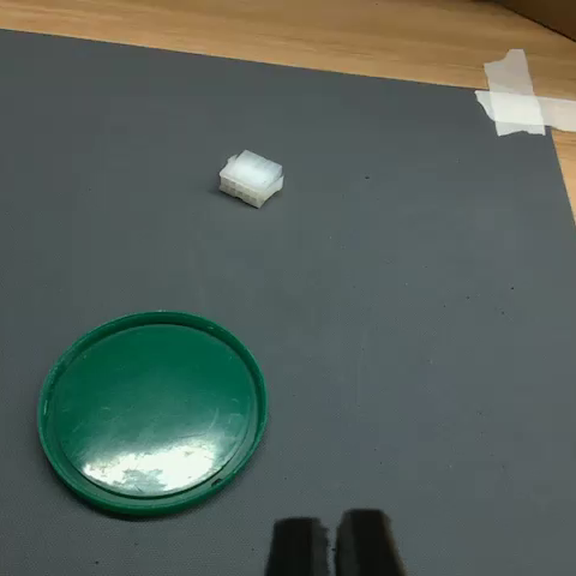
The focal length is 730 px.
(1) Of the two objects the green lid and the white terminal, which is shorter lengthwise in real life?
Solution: The white terminal
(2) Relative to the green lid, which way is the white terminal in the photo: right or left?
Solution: Right
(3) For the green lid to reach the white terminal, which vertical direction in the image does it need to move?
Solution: Up
